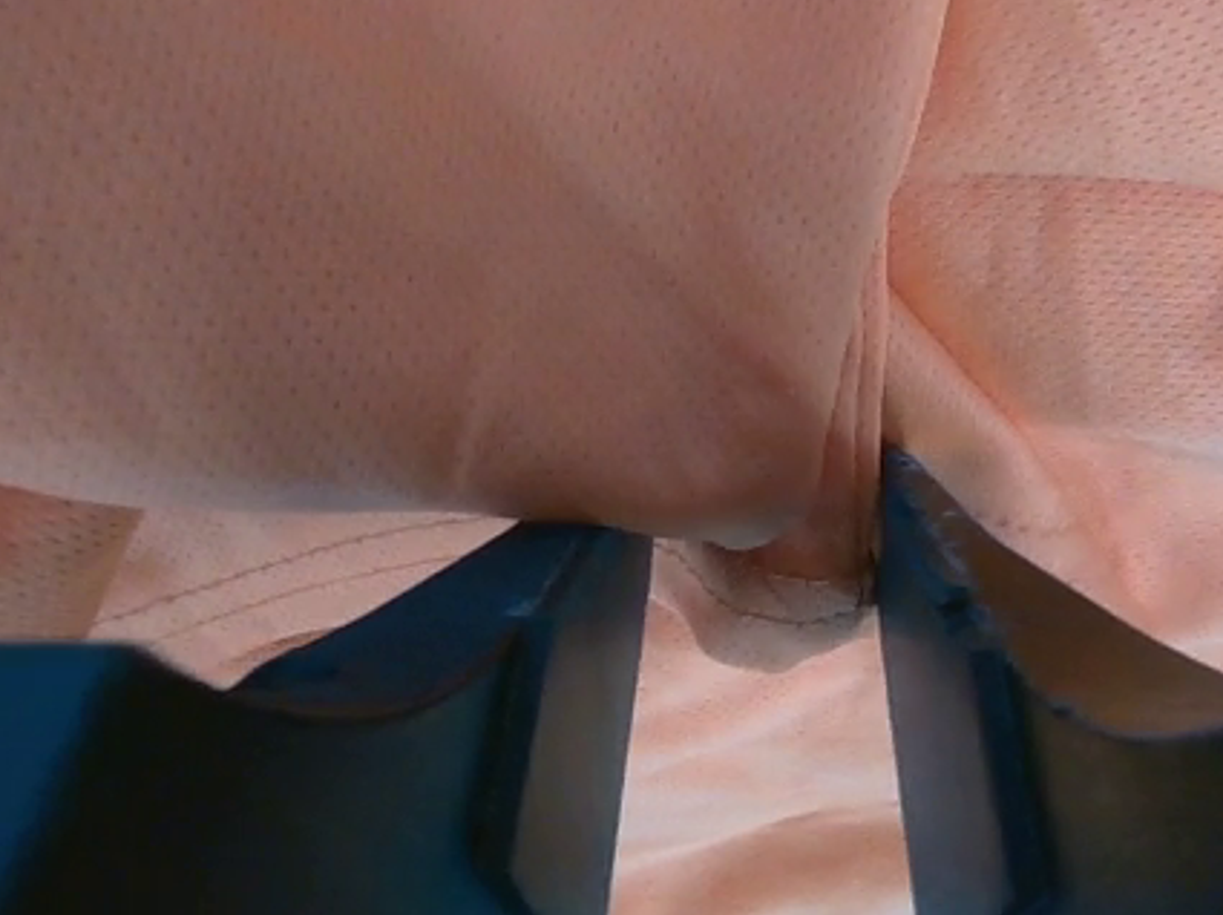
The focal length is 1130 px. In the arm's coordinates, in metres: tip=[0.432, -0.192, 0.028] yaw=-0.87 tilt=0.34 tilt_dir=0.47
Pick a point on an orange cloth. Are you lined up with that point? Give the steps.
Orange cloth: at (461, 84)
Going straight down, the gripper lands at: (761, 472)
Gap right in the image ≈ -0.029 m
Gap up in the image ≈ 0.059 m
Image right, in the arm's axes = (cos(yaw), sin(yaw)) = (cos(-0.87), sin(-0.87)) = (0.645, -0.764)
Image up, in the arm's axes = (-sin(yaw), cos(yaw)) = (0.764, 0.645)
Move = gap right · image right + gap up · image up = -0.029 · (0.645, -0.764) + 0.059 · (0.764, 0.645) = (0.026, 0.060) m
New position = tip + move = (0.432, -0.192) + (0.026, 0.060) = (0.458, -0.132) m
Distance to move = √(0.026² + 0.060²) = 0.065 m
Lined up (within 0.02 m)? 0.065 ≥ 0.02, so no
